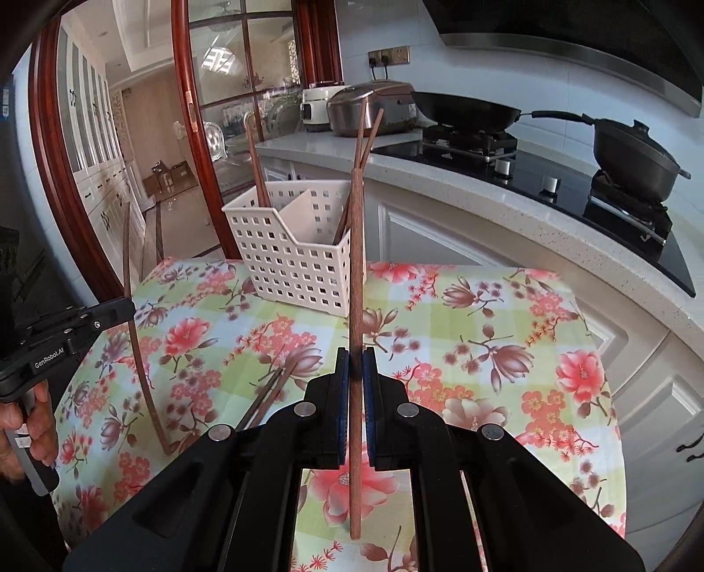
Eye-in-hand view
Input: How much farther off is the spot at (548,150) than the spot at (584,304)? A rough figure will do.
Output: That's about 31cm.
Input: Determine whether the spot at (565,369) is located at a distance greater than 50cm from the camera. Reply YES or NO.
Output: NO
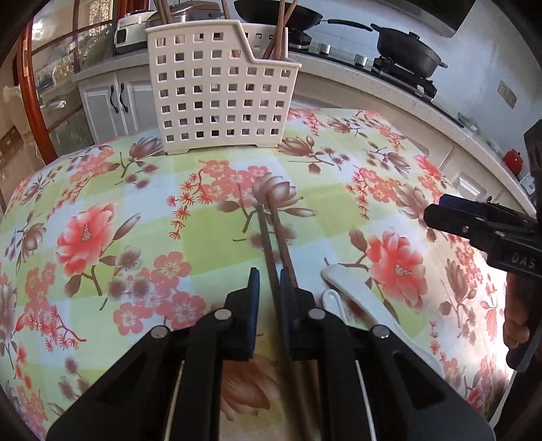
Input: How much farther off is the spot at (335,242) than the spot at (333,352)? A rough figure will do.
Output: That's about 11cm.
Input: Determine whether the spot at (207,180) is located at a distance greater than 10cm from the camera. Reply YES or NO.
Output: YES
